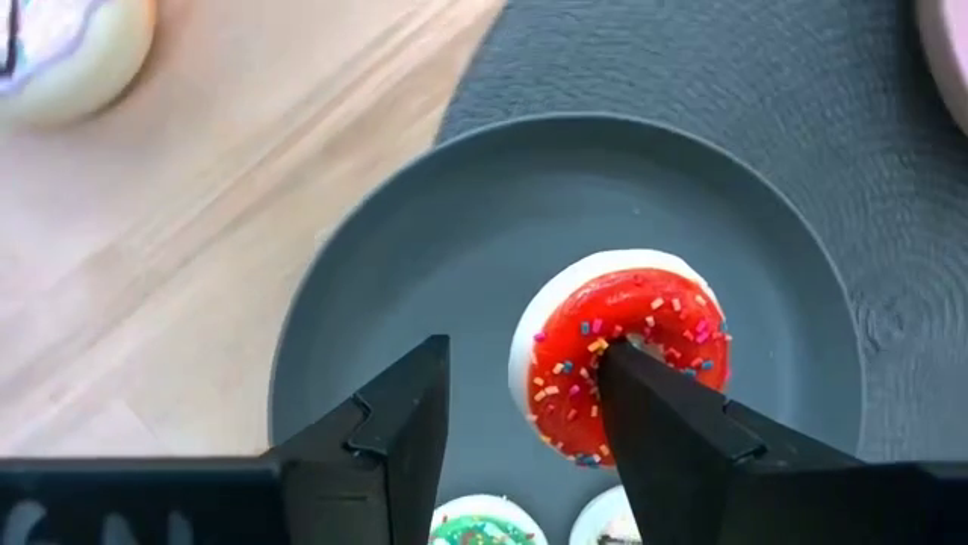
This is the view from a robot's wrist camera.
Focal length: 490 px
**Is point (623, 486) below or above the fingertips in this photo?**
Below.

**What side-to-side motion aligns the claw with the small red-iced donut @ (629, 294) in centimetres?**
Right: 1.8 cm.

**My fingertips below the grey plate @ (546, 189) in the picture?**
Yes.

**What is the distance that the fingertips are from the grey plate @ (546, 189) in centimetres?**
7.2 cm.

